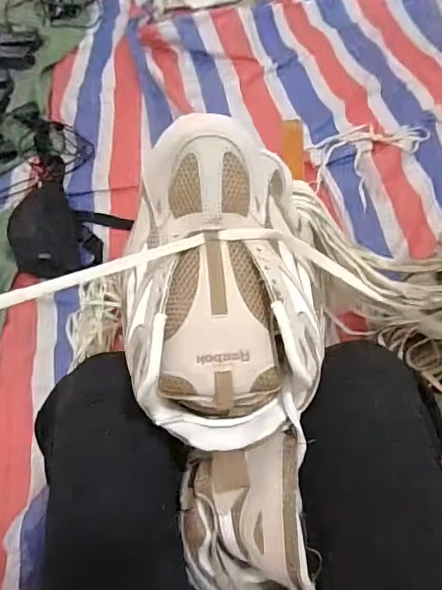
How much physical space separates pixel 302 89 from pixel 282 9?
0.313 metres

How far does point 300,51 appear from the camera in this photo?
132.1cm

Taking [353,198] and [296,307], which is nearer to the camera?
[296,307]

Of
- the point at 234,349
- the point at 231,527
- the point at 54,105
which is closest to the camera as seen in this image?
the point at 234,349

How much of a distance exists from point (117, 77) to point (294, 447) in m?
1.303

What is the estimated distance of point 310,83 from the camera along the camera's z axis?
125.5 centimetres

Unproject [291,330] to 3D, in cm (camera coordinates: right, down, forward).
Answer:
(4.5, 2.3, 30.0)

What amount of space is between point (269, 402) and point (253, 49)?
1.256 meters

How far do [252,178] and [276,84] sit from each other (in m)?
1.061

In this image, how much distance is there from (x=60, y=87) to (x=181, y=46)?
366 mm

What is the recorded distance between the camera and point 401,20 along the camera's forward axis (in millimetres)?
1310

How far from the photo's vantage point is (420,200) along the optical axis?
3.419 ft

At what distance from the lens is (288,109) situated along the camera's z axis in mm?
1203

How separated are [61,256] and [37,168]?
0.912 ft

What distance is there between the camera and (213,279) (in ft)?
1.050

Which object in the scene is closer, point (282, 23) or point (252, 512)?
point (252, 512)

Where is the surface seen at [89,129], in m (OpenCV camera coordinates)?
(-0.355, -0.444, 1.268)

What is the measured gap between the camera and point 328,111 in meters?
1.173

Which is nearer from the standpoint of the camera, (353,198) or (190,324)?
(190,324)

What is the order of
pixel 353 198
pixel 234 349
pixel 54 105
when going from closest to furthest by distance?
pixel 234 349, pixel 353 198, pixel 54 105

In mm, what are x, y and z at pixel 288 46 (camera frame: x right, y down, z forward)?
(191, -707, 1332)

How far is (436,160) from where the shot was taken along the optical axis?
1080mm

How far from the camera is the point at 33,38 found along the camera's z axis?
144.9cm
